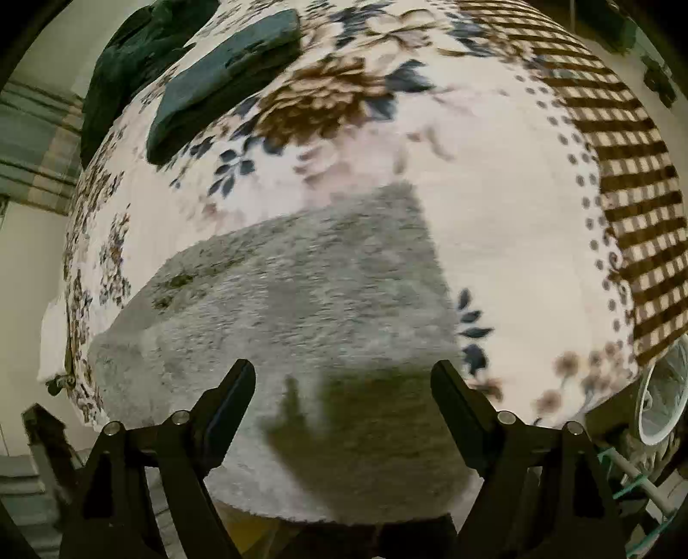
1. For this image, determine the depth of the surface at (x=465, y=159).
about 21.3 cm
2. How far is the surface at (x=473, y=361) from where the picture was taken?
about 22.5 cm
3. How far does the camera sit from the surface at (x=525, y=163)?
about 19.3 cm
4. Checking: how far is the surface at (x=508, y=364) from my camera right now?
about 21.2 cm
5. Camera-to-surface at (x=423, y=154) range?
about 22.6 cm
